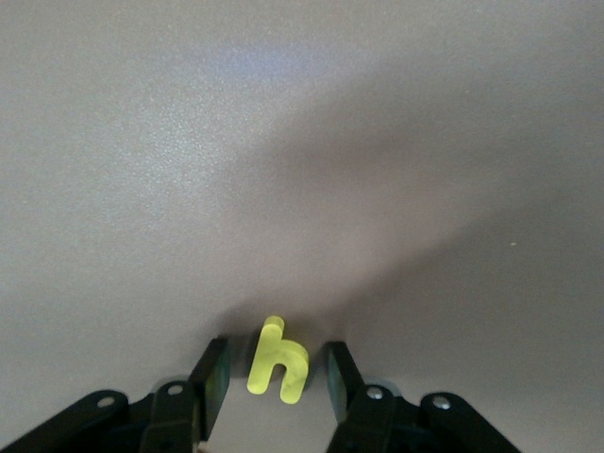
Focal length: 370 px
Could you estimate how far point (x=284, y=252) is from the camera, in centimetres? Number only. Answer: 14.6
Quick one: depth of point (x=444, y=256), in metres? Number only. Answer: 0.140
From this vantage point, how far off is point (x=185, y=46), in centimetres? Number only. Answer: 13.2
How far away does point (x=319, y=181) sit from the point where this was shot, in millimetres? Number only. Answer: 138
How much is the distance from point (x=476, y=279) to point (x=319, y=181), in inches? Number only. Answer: 2.8
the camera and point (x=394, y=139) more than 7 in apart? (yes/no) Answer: No
